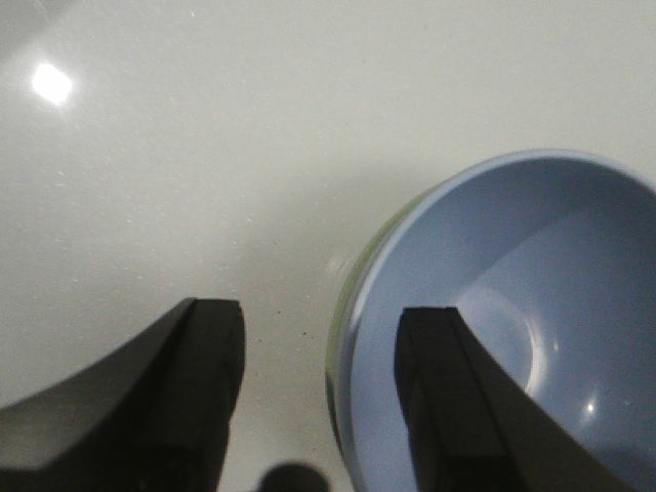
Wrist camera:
The real-world distance between the spot at [100, 445] and the spot at [311, 272] is approximately 0.145 meters.
The real-world distance between the spot at [528, 236] and the spot at [199, 425] is approximately 0.146 meters.
The real-world distance between the spot at [585, 342] and the spot at [228, 274] is approximately 0.143 meters.
For the spot at [199, 425] versus the spot at [528, 236], closer to the camera is the spot at [199, 425].
In camera coordinates, the spot at [585, 342] has a depth of 0.194 meters.
In this photo, of the spot at [468, 443] and the spot at [311, 272], the one closer to the camera is the spot at [468, 443].
The spot at [228, 274] is at a depth of 0.210 meters.
The depth of the spot at [100, 445] is 0.068 meters.
